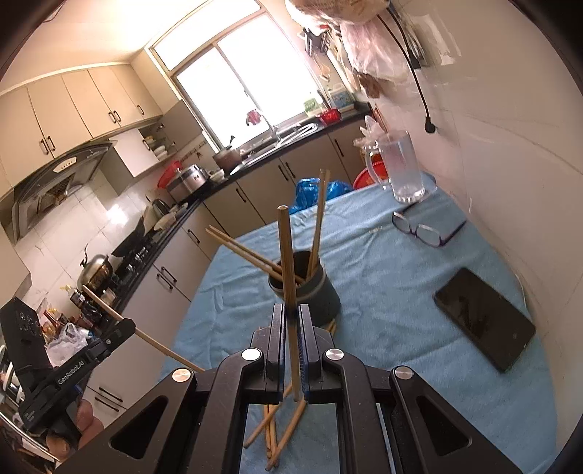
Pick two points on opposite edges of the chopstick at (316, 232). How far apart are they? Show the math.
Actual size ≈ 14.1 cm
Opposite edges: (311, 276), (325, 169)
Size in pixels = sqrt((325 - 311)^2 + (276 - 169)^2) = 108 px
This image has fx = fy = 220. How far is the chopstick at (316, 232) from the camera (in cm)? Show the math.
Distance = focal length * actual size / size in pixels = 220 * 14.1 / 108 = 28.7 cm
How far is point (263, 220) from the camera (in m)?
1.75
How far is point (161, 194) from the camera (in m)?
1.91
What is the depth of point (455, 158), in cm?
46.4
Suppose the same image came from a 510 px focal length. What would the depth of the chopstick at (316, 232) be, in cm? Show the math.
Distance = focal length * actual size / size in pixels = 510 * 14.1 / 108 = 66.6 cm
